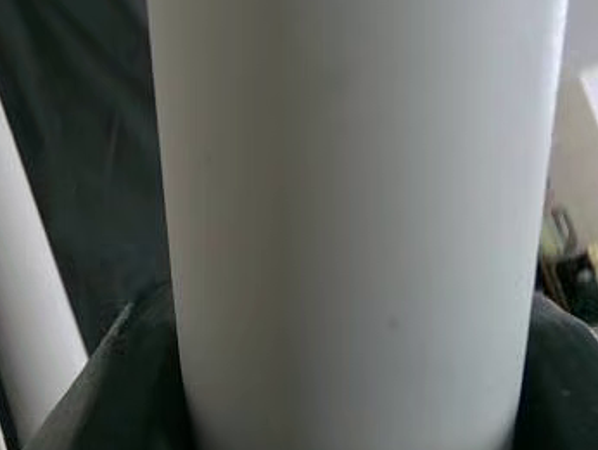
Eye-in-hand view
pixel column 299, row 371 camera distance - 57mm
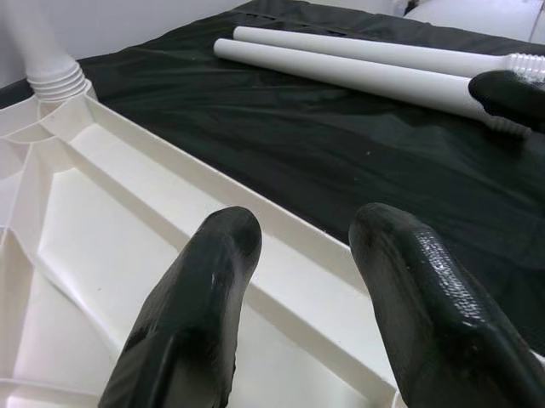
pixel column 270, row 122 camera distance - 385mm
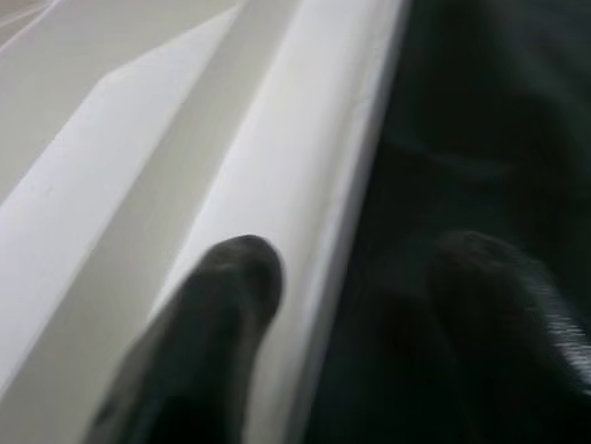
pixel column 498, row 263 camera distance - 74mm
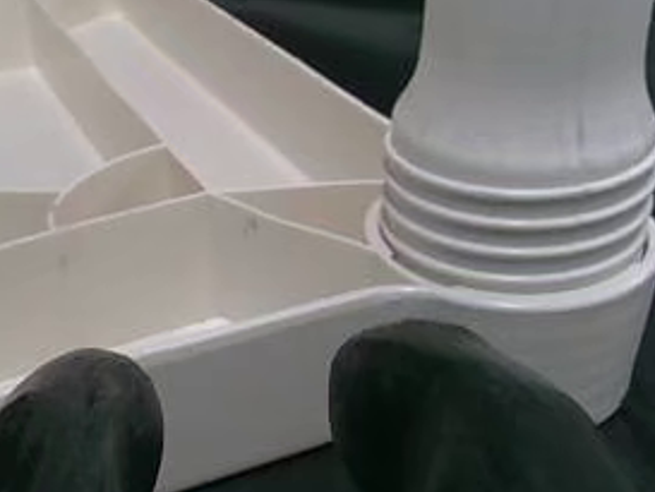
pixel column 377, row 402 camera distance - 92mm
